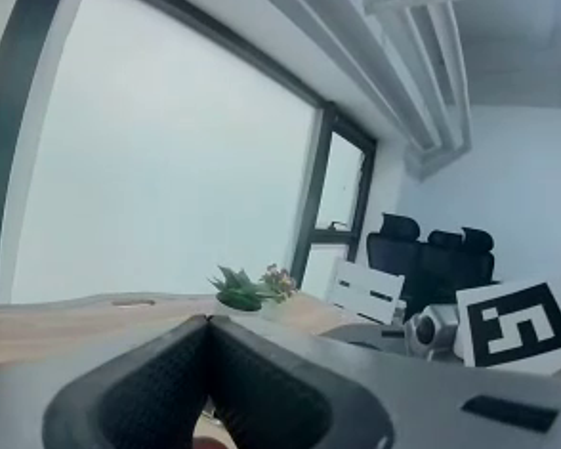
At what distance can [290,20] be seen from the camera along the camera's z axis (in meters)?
0.97

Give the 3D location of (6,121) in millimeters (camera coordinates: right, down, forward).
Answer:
(-713, -260, 504)

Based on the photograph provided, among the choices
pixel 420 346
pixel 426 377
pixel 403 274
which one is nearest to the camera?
pixel 426 377

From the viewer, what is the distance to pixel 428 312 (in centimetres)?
19.4

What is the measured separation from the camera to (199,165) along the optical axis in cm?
118.3

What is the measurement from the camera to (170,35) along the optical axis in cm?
91.3

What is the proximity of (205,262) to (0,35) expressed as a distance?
122.3 centimetres

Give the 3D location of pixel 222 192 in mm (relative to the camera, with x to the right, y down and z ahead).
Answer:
(-269, -151, 1329)

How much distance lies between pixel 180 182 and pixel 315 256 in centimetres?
132.1

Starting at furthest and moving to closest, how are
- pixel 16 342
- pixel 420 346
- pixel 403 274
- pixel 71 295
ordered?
pixel 403 274 > pixel 71 295 > pixel 16 342 > pixel 420 346

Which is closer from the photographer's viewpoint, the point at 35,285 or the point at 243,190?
the point at 35,285

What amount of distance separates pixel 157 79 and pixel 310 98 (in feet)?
3.33

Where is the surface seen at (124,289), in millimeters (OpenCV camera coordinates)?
(-606, 281, 1040)

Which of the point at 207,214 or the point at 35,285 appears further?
the point at 207,214

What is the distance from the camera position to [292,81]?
4.895ft

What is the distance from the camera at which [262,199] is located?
1.57m

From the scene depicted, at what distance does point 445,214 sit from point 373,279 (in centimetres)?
209.3

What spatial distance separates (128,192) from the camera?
37.45 inches

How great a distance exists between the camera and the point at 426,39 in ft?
4.44

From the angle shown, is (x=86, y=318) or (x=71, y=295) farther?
(x=71, y=295)

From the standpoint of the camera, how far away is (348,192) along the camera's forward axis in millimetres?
2436

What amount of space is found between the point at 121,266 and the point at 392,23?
1604mm

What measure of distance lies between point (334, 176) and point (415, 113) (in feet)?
3.06
